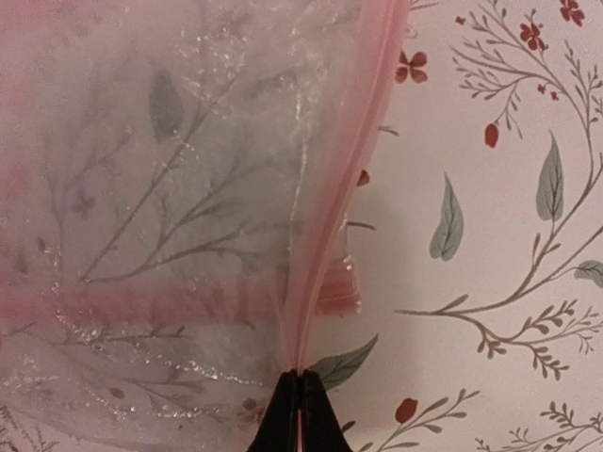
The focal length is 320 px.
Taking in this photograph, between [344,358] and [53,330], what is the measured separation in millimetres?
127

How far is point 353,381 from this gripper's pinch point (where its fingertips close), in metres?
0.020

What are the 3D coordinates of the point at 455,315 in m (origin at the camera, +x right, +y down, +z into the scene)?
(0.052, 0.031, 0.095)

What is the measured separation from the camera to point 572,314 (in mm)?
90

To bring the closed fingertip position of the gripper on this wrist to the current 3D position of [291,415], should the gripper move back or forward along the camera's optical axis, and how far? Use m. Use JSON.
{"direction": "back", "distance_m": 0.023}

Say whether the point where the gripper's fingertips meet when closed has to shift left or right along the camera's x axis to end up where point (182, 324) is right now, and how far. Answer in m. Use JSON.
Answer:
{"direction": "left", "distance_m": 0.041}

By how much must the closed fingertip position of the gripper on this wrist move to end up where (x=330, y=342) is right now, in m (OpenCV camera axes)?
(0.010, -0.013, 0.006)

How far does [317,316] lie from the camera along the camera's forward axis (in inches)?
3.91

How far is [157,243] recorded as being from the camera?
103mm

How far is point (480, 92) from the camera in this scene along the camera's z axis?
9.1 cm

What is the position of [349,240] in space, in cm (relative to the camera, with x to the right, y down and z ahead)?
(1.6, 0.6, 9.7)

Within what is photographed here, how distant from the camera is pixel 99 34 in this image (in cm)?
10.3

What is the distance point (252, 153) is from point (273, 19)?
0.161ft

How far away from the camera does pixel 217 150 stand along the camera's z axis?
100 millimetres

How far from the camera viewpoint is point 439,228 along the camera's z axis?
0.095m

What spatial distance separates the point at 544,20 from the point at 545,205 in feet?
0.254

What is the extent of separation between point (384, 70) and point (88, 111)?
0.113 metres

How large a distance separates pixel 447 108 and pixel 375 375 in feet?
0.301

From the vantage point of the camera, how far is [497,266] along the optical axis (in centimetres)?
9.3

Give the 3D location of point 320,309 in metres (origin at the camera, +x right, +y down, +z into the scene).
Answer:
(0.007, 0.028, 0.099)

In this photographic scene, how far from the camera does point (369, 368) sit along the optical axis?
0.323 feet

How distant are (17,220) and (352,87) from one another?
0.155 meters
